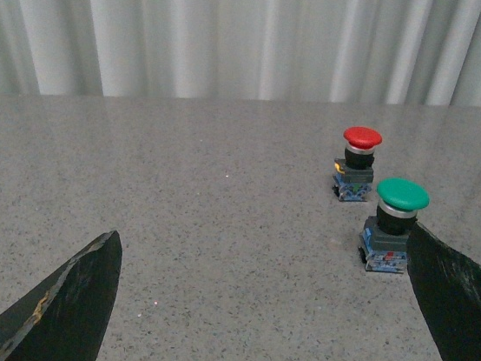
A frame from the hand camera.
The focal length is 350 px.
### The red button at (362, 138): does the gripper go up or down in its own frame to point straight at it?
Down

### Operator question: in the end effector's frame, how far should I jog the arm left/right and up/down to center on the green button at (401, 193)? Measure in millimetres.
121 millimetres right; 76 millimetres down

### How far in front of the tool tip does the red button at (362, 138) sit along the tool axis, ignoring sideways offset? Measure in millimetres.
Roughly 230 millimetres

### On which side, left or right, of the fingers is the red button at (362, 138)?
Right

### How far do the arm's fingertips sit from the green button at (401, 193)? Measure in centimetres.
Roughly 19.5 centimetres

